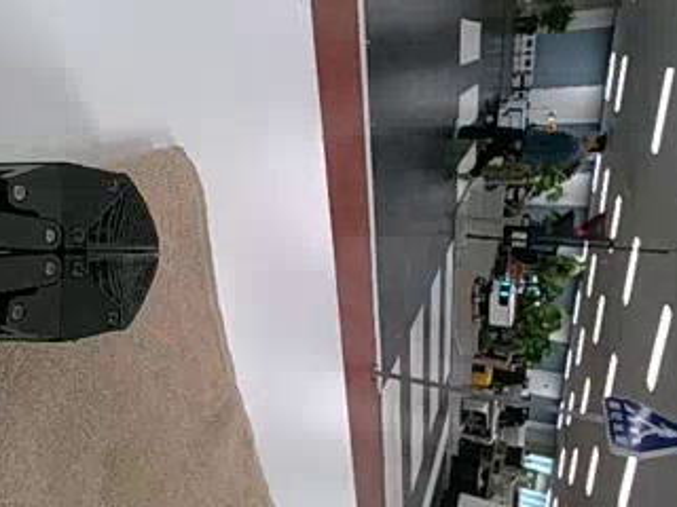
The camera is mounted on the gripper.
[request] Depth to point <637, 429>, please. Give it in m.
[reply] Roughly 2.862 m from the viewpoint.
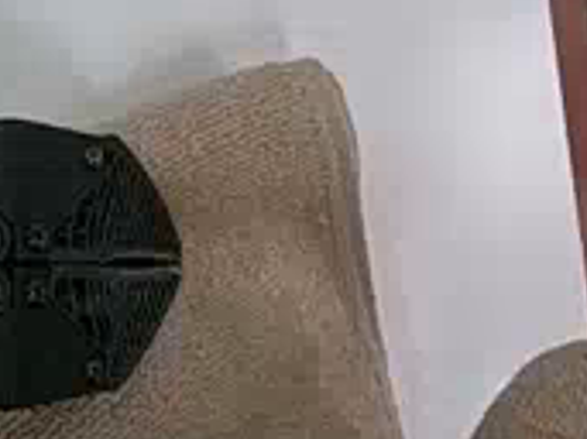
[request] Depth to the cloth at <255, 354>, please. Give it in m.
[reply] Roughly 0.245 m from the viewpoint.
